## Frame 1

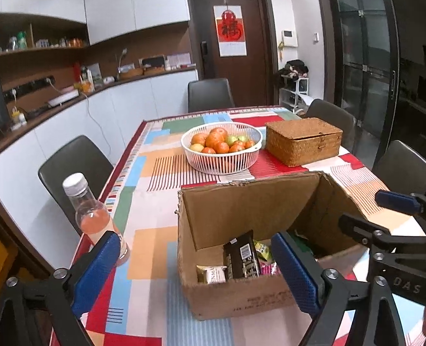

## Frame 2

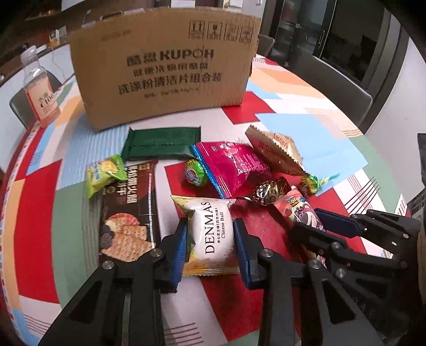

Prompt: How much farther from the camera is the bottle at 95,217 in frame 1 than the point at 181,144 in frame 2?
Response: 100 mm.

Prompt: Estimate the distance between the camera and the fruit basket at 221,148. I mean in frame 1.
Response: About 551 mm.

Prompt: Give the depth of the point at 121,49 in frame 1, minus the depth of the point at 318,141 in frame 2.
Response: 1475 mm.

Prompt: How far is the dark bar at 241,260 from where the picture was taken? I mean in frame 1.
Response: About 286 mm.

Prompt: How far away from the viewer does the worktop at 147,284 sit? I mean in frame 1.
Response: About 298 mm.

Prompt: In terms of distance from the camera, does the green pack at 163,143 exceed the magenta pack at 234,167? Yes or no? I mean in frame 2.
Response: Yes.

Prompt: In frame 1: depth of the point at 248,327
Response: About 227 mm.

